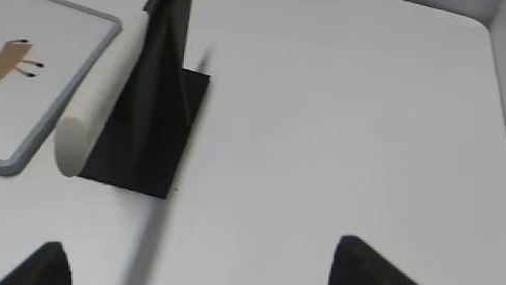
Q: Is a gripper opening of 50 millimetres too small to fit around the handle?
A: No
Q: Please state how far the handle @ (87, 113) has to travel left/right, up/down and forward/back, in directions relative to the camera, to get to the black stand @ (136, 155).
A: Right: 7 millimetres; down: 17 millimetres; forward: 129 millimetres
